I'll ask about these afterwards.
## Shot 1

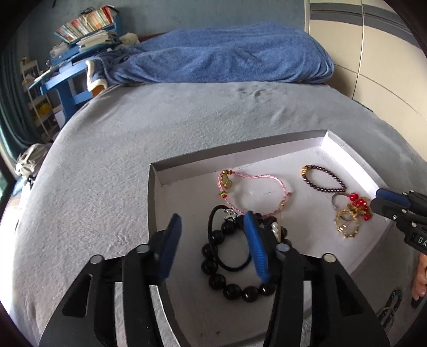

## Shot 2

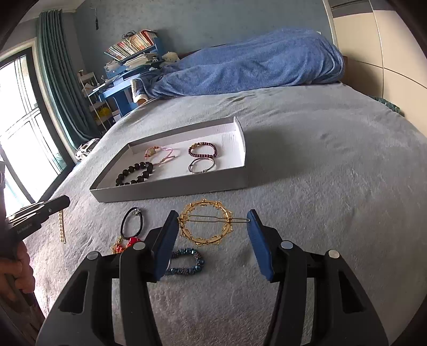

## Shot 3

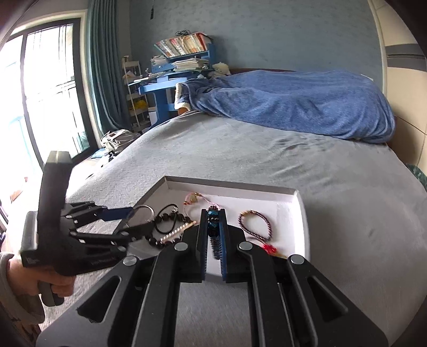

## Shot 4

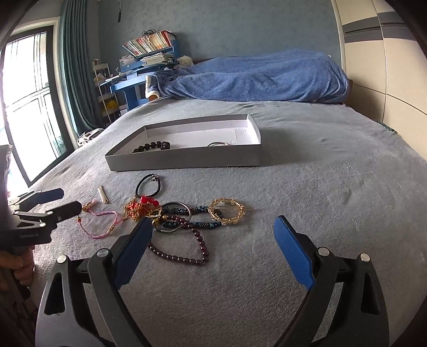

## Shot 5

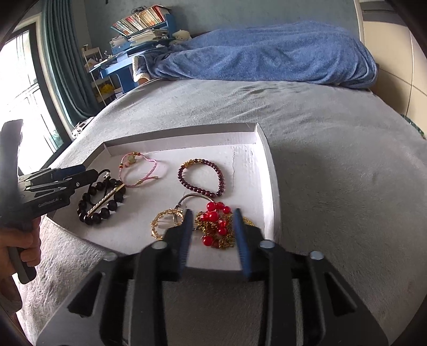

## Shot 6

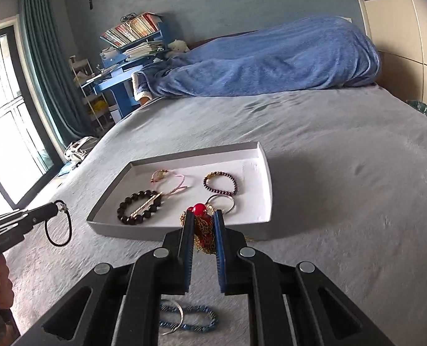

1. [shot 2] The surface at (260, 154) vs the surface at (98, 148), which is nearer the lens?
The surface at (260, 154), it seems.
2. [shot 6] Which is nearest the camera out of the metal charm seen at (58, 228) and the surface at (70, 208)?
The metal charm seen at (58, 228) is the nearer one.
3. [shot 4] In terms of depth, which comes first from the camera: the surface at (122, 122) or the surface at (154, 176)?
The surface at (154, 176), it seems.
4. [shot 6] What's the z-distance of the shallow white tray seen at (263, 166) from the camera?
Around 12 inches.
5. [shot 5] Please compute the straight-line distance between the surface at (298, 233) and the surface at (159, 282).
They're about 5 inches apart.
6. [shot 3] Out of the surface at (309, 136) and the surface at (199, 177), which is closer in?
The surface at (199, 177), by the look of it.
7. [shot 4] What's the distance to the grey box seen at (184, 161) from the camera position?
It's 10 inches away.
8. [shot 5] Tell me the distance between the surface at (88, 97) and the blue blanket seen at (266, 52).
Just about 78 inches.
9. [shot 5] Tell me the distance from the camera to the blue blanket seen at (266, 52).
Depth: 24 inches.
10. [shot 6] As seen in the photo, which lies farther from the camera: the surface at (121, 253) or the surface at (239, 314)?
That would be the surface at (121, 253).
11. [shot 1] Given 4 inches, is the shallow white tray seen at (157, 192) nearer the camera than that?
no
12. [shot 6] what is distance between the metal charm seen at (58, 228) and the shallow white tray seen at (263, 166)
My estimate is 18 inches.
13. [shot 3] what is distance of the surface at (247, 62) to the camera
Depth: 53 inches.
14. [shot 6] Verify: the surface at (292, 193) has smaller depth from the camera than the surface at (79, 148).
yes
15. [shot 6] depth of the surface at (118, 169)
Looks like 19 inches.
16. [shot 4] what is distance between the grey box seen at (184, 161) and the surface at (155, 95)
approx 39 inches
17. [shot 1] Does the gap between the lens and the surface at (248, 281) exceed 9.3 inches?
no
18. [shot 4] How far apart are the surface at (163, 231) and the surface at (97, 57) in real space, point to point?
The distance is about 104 inches.
